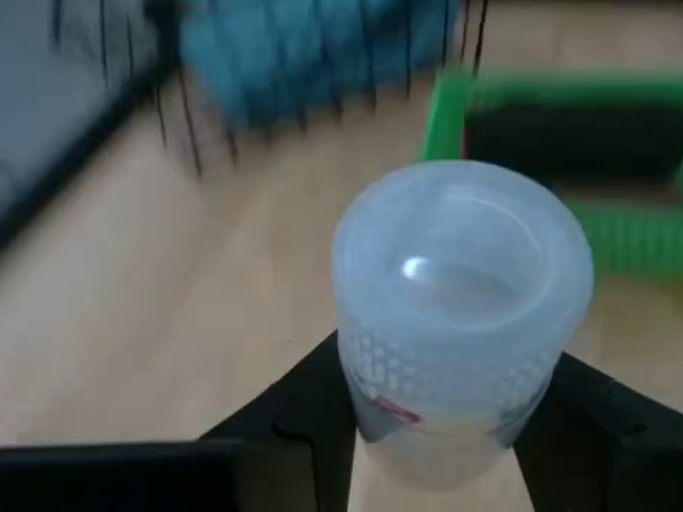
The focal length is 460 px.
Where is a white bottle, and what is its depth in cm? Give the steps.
Position in the image: (464, 263)
Edges: (333, 260), (550, 373)
Apparent size = sqrt((550 - 333)**2 + (373 - 260)**2) = 245 px
Real size ~ 3.5 cm
Depth = focal length * real size / apparent size = 460 * 3.5 / 245 = 6.6 cm
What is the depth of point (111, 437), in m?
0.232
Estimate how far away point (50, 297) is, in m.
0.288
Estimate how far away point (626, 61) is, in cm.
34.4
